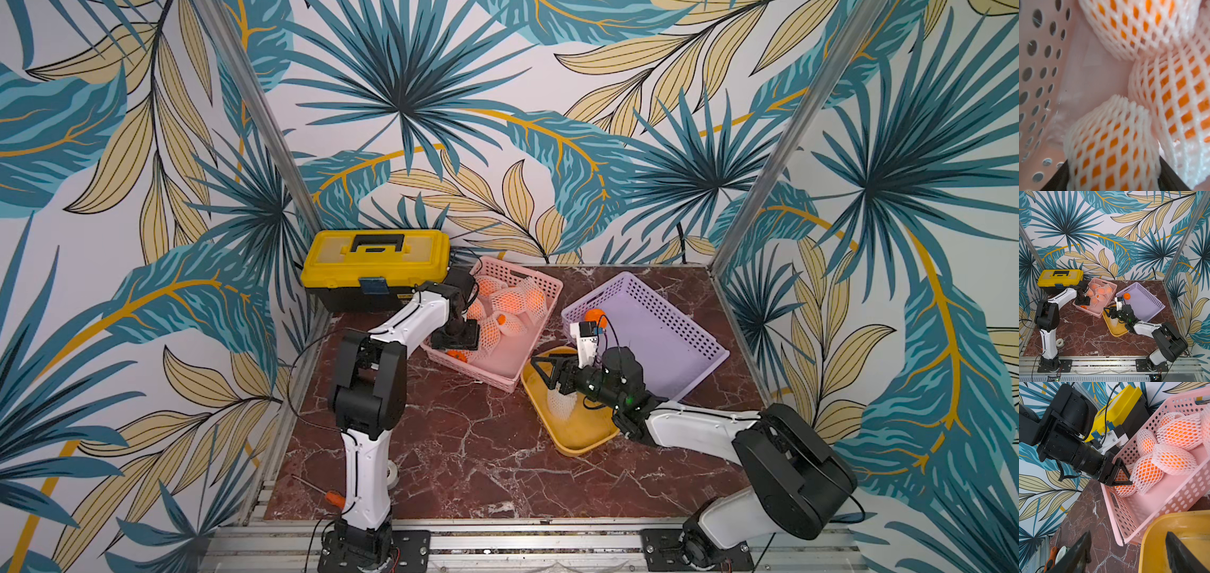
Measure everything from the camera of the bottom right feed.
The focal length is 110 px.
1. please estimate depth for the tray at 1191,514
roughly 14.6 cm
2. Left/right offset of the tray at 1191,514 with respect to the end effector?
right: 8.7 cm
